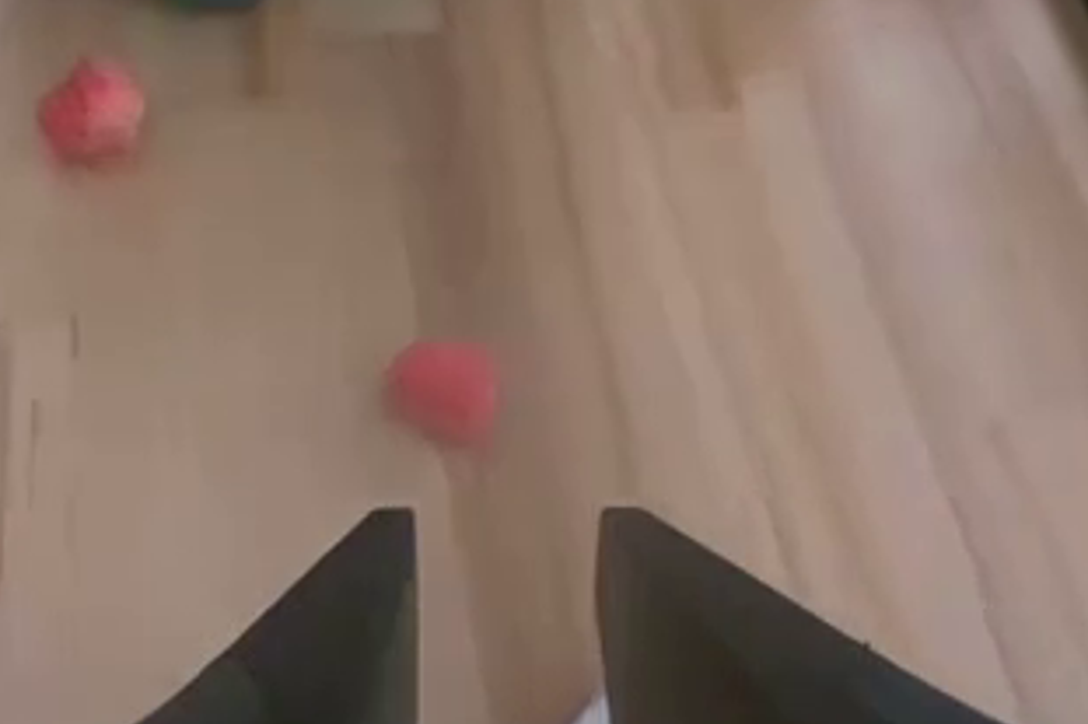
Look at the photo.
Query: How wide is the fruit at column 92, row 103, for grasping purposes? (Unit: mm) Roughly is fine.
Result: 27 millimeters.
